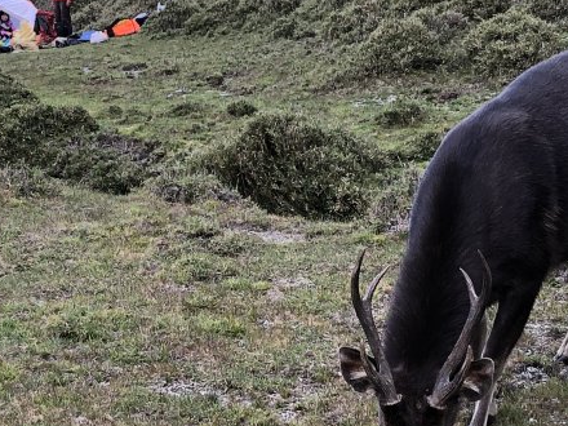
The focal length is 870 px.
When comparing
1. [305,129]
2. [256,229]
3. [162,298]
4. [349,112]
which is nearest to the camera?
[162,298]

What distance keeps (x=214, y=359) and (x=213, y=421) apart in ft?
3.33

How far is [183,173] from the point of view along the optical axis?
12844 mm

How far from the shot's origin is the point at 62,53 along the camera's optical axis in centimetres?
2620

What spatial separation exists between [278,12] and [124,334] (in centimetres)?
1969

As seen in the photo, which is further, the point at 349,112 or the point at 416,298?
the point at 349,112

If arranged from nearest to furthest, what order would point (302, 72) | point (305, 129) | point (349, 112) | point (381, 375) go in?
point (381, 375) < point (305, 129) < point (349, 112) < point (302, 72)

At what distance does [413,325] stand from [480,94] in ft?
38.4

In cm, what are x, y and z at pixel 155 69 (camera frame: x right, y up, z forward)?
(-338, 379, 2265)

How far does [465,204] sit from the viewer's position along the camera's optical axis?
4.90 m

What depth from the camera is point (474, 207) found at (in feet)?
16.1

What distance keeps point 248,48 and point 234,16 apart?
3.47 metres

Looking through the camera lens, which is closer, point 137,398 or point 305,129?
point 137,398

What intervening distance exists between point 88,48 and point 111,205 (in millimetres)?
16467

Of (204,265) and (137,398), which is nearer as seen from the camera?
(137,398)

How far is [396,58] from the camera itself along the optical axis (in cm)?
1800

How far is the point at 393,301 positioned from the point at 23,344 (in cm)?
349

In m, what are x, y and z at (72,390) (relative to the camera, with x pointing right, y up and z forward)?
(-1.52, -1.27, 6.26)

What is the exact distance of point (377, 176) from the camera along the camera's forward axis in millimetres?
12359

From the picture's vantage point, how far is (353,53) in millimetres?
19423

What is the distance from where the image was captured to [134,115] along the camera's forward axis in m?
17.4

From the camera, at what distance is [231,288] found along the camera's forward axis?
27.6 ft

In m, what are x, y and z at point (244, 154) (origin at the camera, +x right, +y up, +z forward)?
(-0.59, 0.87, 12.81)
